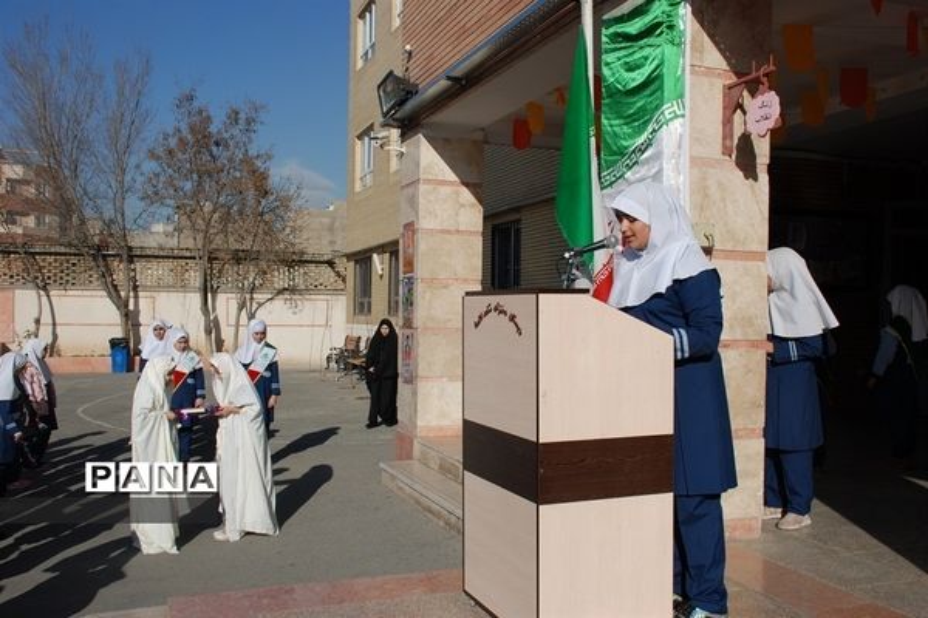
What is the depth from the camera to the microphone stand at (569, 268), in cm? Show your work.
Opposite edges: (570, 248), (570, 288)
True size across the line of sight ≈ 18.2 cm
Size in pixels = 288 - 248 = 40 px
Focal length ≈ 830 px
Depth = focal length · true size / size in pixels = 830 · 18.2 / 40 = 377.6 cm
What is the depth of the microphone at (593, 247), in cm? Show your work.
Opposite edges: (563, 259), (618, 239)
True size across the line of sight ≈ 25.7 cm
Size in pixels = √((618 - 563)² + (259 - 239)²) = 59 px
Depth = focal length · true size / size in pixels = 830 · 25.7 / 59 = 361.5 cm
